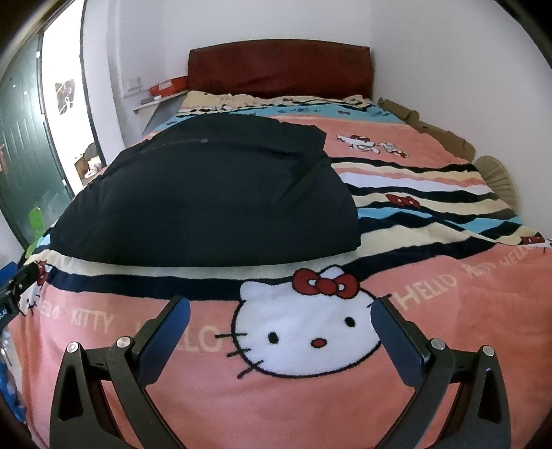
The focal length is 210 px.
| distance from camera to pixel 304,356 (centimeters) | 16.7 |
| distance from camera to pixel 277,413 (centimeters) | 13.0 |
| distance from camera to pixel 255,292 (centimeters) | 23.3 |
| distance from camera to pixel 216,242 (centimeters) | 23.3 |
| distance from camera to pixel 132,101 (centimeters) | 102.2 |
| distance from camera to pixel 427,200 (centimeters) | 40.9 |
